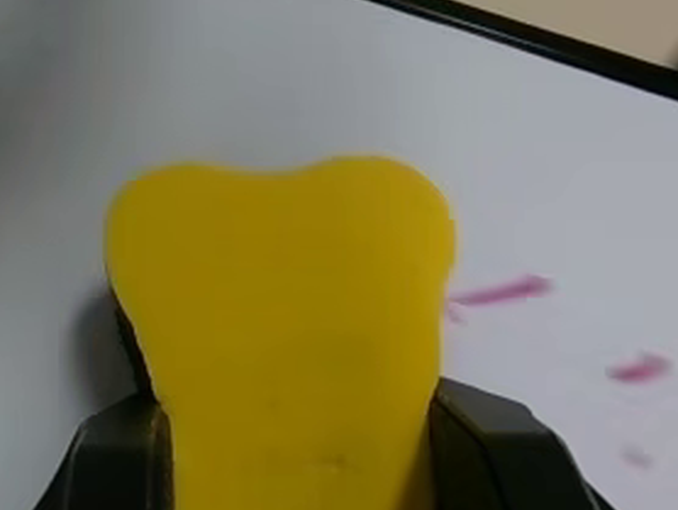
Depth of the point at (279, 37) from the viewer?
Around 13.5 centimetres.

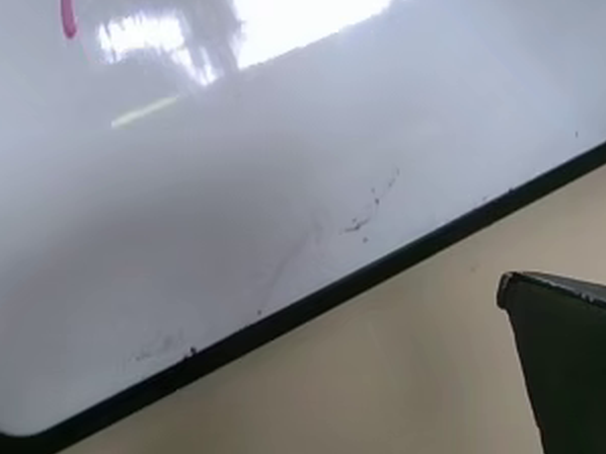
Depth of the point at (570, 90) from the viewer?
Around 18.9 centimetres.

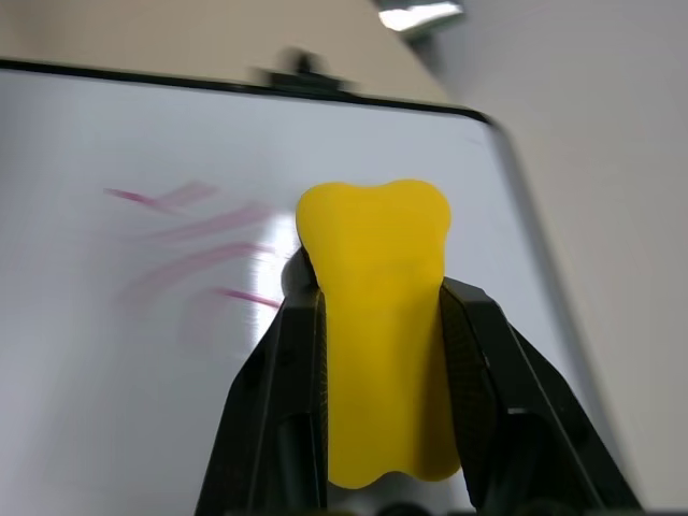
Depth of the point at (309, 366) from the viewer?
Around 6.8 centimetres.

